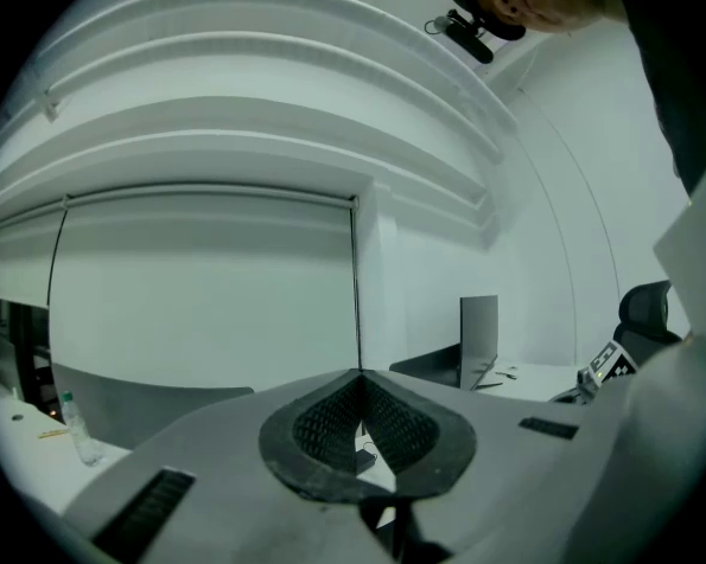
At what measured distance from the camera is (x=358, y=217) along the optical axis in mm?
894

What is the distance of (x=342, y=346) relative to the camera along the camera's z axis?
0.799 m

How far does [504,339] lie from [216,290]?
1.731m

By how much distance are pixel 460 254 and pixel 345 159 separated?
33.07 inches

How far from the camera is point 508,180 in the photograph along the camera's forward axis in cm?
98.4

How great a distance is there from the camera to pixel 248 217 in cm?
71.8

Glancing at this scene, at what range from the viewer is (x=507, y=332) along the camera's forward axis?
100.8 cm

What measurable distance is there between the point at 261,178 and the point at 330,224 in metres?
0.392

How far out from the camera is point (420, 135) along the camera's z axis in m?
0.835

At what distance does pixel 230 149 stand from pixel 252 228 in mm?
334

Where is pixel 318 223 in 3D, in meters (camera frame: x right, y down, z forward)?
(-0.170, -0.288, 0.846)

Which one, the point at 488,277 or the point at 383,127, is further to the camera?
the point at 488,277

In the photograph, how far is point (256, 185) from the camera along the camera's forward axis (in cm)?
72.9

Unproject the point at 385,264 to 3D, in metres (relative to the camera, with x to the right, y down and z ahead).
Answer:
(0.128, -0.070, 0.707)

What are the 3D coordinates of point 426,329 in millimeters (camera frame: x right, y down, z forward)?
(344, 227, 783)

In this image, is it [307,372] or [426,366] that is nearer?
[426,366]

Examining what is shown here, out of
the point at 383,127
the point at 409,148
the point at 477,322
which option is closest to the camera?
the point at 477,322

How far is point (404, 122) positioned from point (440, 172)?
38.0cm

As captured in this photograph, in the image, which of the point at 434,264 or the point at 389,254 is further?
the point at 434,264

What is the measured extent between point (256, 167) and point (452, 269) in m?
1.096

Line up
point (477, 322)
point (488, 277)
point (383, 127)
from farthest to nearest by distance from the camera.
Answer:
point (488, 277) > point (383, 127) > point (477, 322)

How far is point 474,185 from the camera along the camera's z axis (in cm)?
104.8

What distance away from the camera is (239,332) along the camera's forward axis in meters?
0.640
